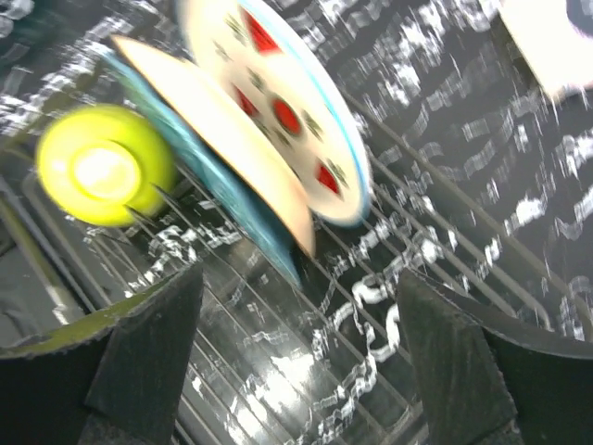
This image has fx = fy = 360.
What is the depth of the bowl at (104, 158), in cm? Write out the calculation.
Actual size ≈ 10.0 cm
Edge pixels: (51, 197), (160, 136)
Size in pixels = √((160 - 51)² + (197 - 136)²) = 125 px
Depth = focal length × actual size / size in pixels = 360 × 10.0 / 125 = 28.8 cm
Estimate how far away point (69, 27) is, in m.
0.448
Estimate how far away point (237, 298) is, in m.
0.359
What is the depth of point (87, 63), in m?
0.434
